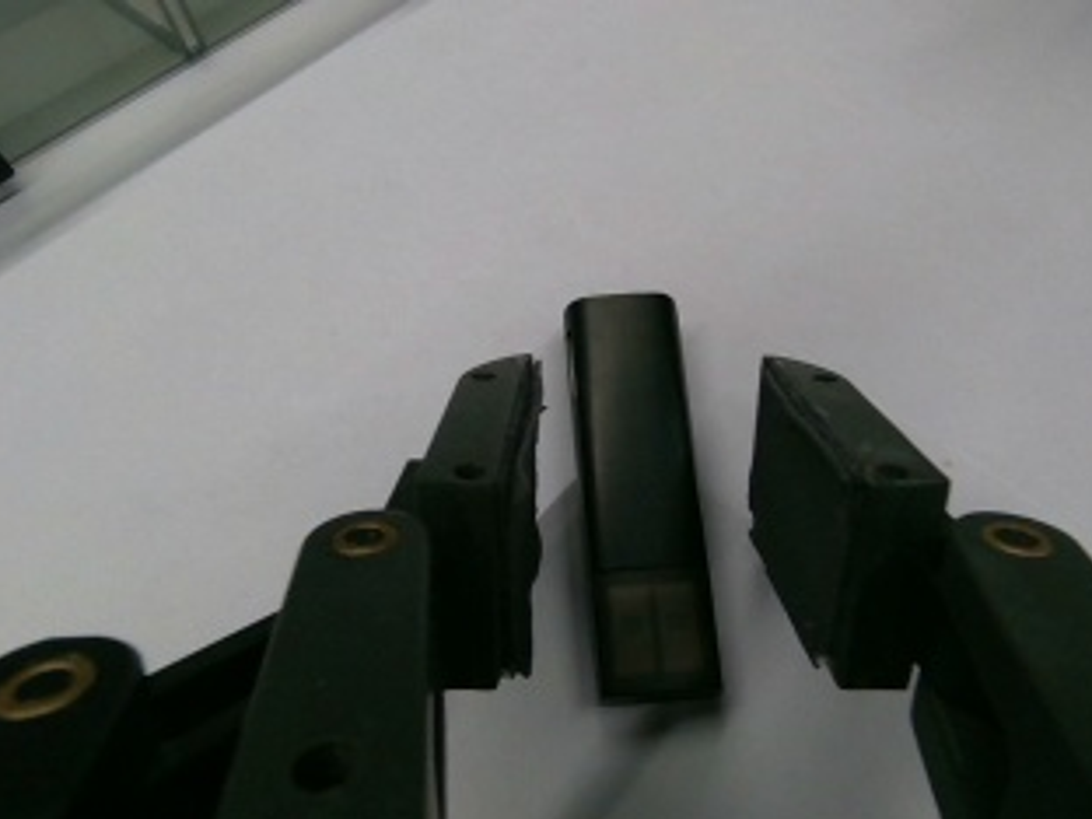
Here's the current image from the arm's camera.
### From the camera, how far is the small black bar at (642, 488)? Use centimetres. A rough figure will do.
11

